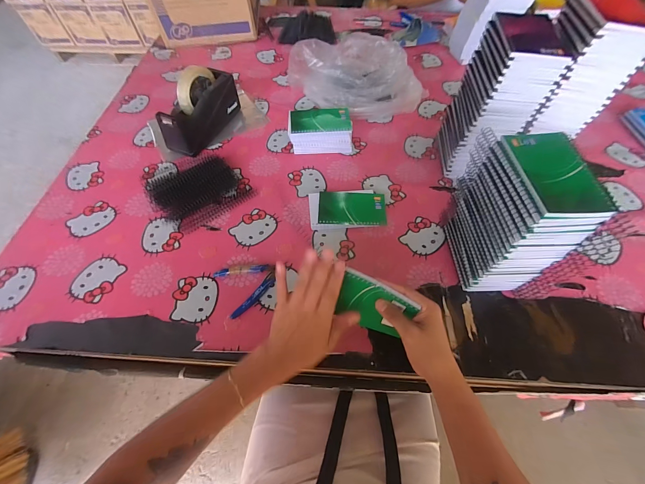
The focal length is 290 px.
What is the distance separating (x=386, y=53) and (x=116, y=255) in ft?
2.36

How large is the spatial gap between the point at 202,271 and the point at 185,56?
804 mm

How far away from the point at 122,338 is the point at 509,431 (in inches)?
53.53

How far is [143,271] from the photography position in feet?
1.66

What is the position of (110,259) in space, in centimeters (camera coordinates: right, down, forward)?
(-38.1, 3.2, 52.0)

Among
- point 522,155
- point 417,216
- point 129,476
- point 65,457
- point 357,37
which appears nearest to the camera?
point 129,476

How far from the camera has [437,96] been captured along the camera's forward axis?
0.79 meters

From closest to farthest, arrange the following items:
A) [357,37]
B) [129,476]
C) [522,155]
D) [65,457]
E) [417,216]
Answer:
1. [129,476]
2. [522,155]
3. [417,216]
4. [357,37]
5. [65,457]

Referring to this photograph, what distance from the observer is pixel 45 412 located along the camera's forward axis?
1208 mm

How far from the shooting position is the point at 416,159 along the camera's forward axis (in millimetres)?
662

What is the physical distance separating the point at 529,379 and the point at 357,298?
11.12 inches

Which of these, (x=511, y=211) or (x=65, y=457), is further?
(x=65, y=457)

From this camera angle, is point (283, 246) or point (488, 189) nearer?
point (488, 189)

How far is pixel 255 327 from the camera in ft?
1.51

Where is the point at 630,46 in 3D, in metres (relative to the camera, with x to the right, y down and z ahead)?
(0.423, -0.270, 0.405)

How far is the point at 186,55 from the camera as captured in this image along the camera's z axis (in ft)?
3.05

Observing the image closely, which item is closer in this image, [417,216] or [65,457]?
[417,216]

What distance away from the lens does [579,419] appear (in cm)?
117.4

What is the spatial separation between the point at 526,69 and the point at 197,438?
656mm

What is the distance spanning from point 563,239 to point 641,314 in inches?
10.12

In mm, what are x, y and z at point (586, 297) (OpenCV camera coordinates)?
(441, 93, 496)

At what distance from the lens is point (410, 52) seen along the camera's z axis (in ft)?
3.04

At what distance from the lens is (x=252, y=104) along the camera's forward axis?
0.77 m
